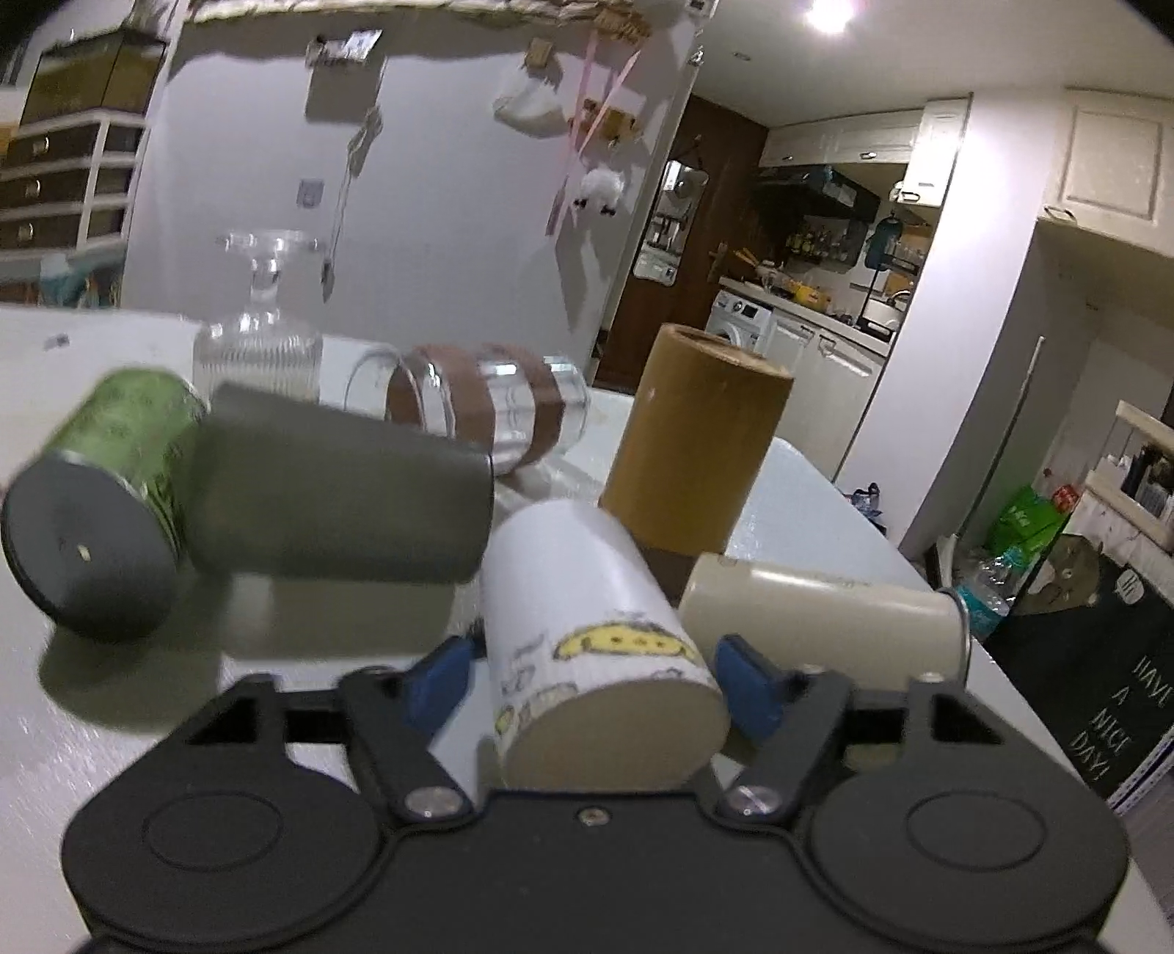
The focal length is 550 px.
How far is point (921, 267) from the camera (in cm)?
145.7
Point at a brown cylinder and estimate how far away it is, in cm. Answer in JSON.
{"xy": [706, 409], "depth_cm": 21.7}
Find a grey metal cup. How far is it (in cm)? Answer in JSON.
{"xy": [287, 488], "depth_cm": 15.4}
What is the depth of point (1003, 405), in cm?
123.5
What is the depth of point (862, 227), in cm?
232.4
